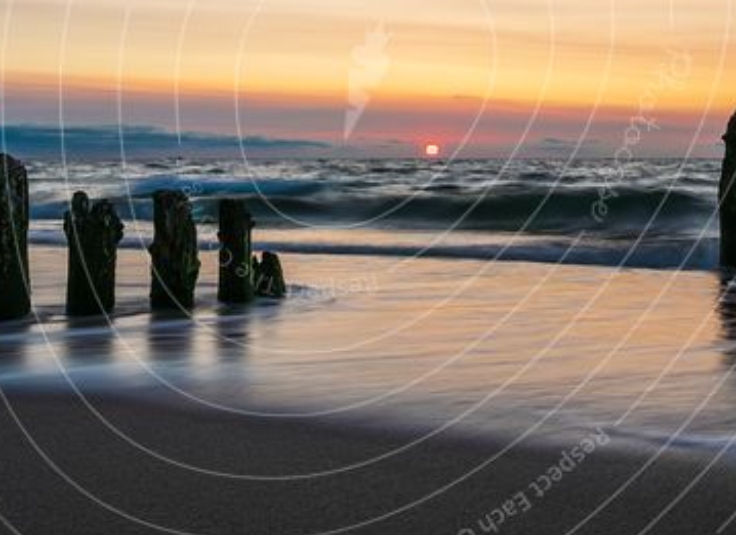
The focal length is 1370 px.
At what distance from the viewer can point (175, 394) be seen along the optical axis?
11760 mm

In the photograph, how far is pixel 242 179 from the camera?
6204 cm

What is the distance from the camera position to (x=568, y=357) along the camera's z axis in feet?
47.0

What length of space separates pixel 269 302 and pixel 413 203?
28.3 m

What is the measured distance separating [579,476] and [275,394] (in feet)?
12.1

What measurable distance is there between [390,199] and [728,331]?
32642 millimetres

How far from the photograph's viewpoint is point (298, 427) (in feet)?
34.7

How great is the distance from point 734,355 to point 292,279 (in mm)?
10271

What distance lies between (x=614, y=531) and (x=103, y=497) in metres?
2.96

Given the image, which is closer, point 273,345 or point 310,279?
point 273,345

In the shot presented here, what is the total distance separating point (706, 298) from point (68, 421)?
12.8 meters

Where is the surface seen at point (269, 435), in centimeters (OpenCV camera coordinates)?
(-72, 122, 1019)

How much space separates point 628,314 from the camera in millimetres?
18636

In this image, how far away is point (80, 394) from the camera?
38.2 ft

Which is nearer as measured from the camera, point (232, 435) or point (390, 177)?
point (232, 435)

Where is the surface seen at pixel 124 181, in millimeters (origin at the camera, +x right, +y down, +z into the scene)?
(-12517, -4417, 70182)

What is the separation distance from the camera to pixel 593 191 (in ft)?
158

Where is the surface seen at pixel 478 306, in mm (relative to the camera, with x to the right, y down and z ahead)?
(1572, 545, 19612)

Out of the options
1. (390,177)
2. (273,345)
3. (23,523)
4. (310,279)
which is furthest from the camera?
(390,177)

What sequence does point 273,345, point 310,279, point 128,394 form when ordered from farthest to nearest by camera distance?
point 310,279
point 273,345
point 128,394

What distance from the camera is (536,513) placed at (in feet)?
26.1

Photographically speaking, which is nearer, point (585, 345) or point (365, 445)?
point (365, 445)

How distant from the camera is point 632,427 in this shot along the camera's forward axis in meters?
10.6
